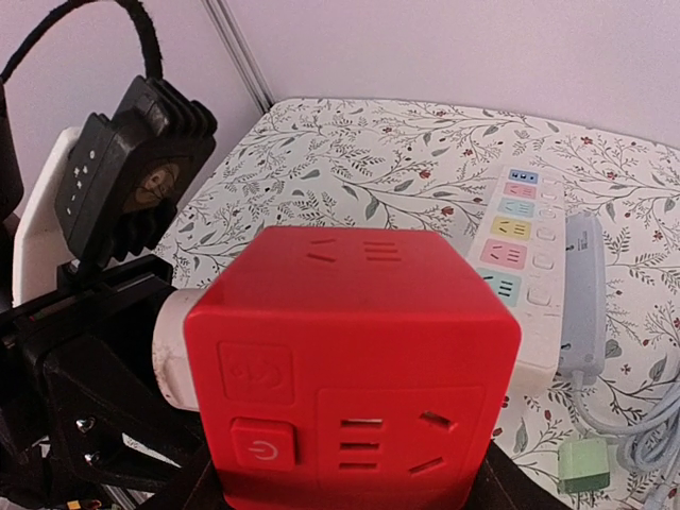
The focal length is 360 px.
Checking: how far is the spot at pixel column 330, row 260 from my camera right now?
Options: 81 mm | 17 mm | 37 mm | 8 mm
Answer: 81 mm
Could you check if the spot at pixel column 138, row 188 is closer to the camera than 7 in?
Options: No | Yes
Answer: Yes
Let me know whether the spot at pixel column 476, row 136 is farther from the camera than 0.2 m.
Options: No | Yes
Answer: Yes
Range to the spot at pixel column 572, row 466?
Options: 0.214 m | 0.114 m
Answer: 0.214 m
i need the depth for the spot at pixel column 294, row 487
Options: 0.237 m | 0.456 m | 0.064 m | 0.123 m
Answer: 0.064 m
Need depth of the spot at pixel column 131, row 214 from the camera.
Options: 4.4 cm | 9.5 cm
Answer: 9.5 cm
